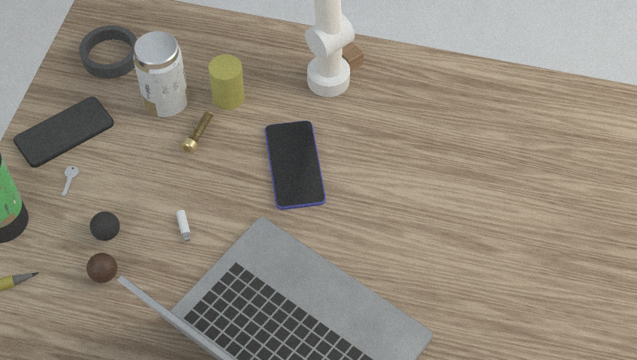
1. In this photo, does the cylinder seen at column 226, row 82 lie less than 3 m from the point the shot was taken from? Write 1 for yes and 0 for no.
1
2. In this photo, does the phone seen at column 294, row 165 lie less than 0.6 m from the point the shot was taken from? Write 1 for yes and 0 for no.
0
3. In this photo, does the ball seen at column 104, row 226 lie less than 0.9 m from the point the shot was taken from? Write 1 for yes and 0 for no.
0
